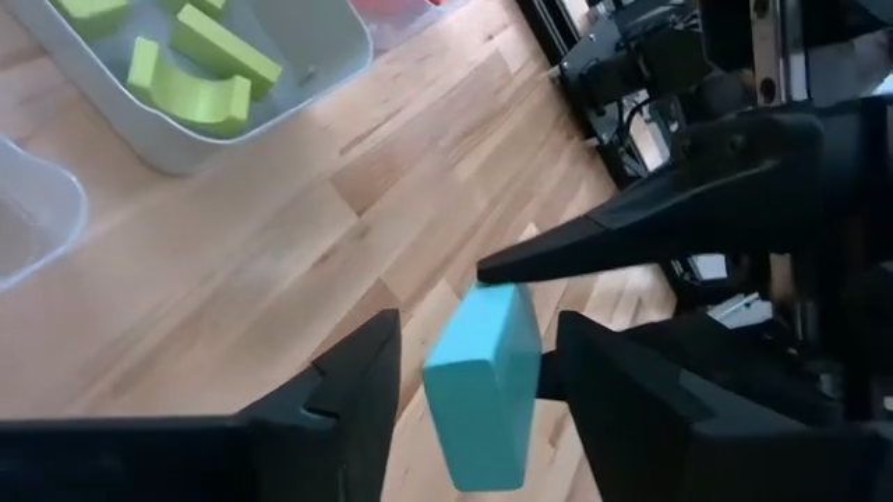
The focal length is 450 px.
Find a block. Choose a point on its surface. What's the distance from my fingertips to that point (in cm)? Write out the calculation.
Where the fingertips would meet: at (491, 333), depth ~ 11.0 cm
Block: at (209, 43), depth ~ 26.1 cm
Forward = object depth - fingertip depth = 26.1 - 11.0 = 15.1 cm
Right of the fingertips ~ -15.0 cm
Down from the fingertips ~ -14.2 cm
Total distance = sqrt(forward**2 + right**2 + down**2) = sqrt(15.1**2 + (-15.0)**2 + (-14.2)**2) = 25.6 cm
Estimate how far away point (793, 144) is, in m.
0.125
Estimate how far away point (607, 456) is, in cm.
8.1
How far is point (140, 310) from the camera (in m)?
0.245
